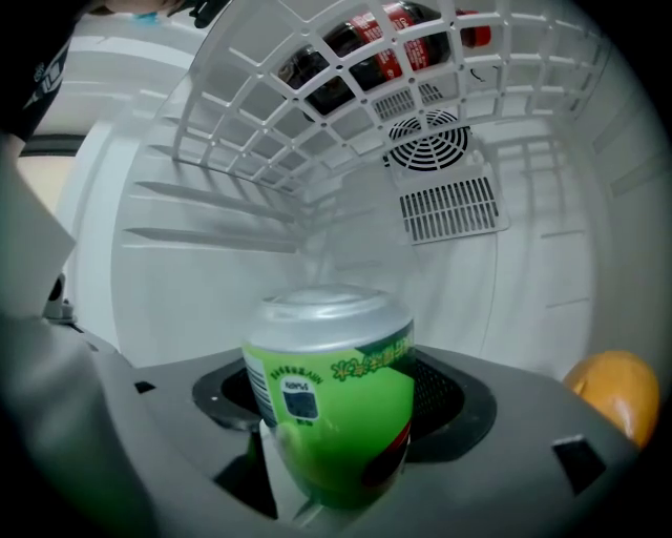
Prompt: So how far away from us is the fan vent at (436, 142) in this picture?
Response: roughly 107 millimetres

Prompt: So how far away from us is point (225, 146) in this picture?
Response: roughly 97 millimetres

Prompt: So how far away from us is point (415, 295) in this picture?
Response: roughly 140 millimetres

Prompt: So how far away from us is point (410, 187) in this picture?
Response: roughly 139 millimetres

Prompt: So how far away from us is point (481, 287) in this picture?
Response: roughly 106 millimetres

